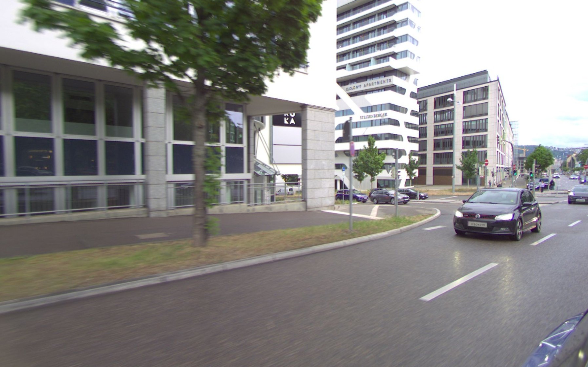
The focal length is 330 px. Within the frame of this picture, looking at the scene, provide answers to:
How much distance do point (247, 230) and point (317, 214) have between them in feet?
16.9

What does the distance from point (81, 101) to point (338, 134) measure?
218 feet

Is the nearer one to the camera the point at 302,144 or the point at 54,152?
the point at 54,152

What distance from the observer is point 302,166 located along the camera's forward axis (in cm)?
1612

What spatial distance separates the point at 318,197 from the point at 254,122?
852 centimetres

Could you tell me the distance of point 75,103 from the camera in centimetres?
1416

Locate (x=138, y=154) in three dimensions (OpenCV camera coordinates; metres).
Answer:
(-6.02, -1.07, 12.53)

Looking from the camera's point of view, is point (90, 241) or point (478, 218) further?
point (478, 218)

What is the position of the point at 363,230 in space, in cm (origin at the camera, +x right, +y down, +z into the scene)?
(189, 125, 898)

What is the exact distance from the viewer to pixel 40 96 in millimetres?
12975

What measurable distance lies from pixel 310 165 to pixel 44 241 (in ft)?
36.6

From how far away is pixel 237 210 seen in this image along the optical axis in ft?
43.8

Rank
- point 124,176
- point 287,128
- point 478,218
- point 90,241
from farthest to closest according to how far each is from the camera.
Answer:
point 287,128, point 124,176, point 478,218, point 90,241

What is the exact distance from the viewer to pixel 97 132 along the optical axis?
11518 mm

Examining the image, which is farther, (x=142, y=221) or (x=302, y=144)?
(x=302, y=144)

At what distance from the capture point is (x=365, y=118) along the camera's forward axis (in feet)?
236

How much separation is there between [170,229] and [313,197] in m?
8.58

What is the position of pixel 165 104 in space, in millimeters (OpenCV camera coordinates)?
(-4427, -2610, 11116)

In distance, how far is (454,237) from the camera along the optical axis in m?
9.17

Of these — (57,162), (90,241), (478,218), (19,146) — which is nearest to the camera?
(90,241)

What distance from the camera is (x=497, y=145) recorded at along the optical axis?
7110 cm

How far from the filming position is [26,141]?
33.5ft

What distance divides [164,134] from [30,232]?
4793mm
